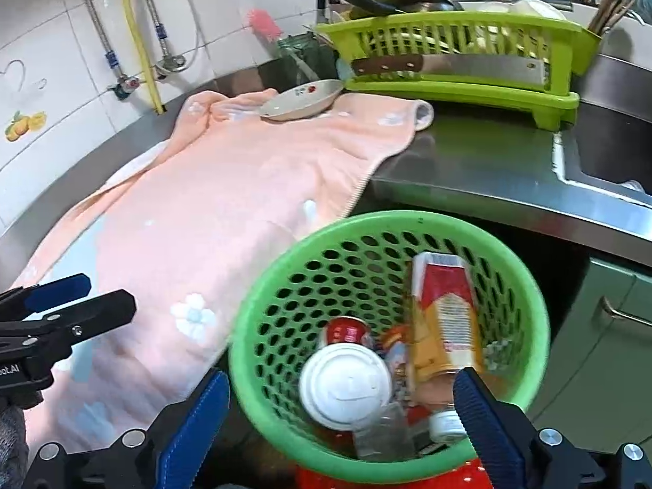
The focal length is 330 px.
Width-wise, the white-lidded cup @ (345, 389) comes in at 93 mm.
In the comparison between the red-and-yellow carton @ (441, 306) and the white-lidded cup @ (345, 389), the closer to the camera is the red-and-yellow carton.
Comparing how far the green perforated basket @ (244, 327) and the red can @ (348, 333) are from the camera, the farther is the red can.
